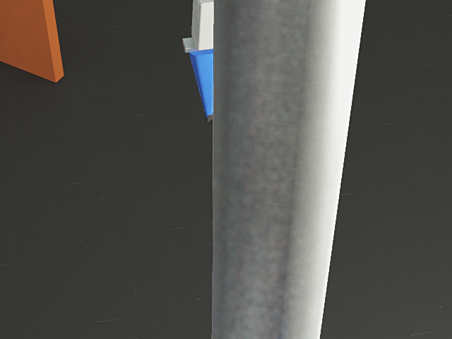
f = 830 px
- Looking at this photo, what's the depth of the point at (310, 290)?
- 49 centimetres
- From the camera, how far is the point at (290, 152)?
- 41 centimetres
- Length of the straight line joining the point at (290, 152) and the point at (185, 70)?
- 202 centimetres
- Give the depth of the point at (372, 17) relative to the camera.
- 261 centimetres
- Please report the distance between the lens and the point at (185, 70).
- 240 centimetres
- Looking at this photo, is the point at (233, 115) farther from the camera than the point at (92, 10)?
- No
- How much is the distance from the point at (233, 115) to the point at (145, 188)?
- 167 centimetres
- what depth is the point at (145, 188) at
- 206 centimetres
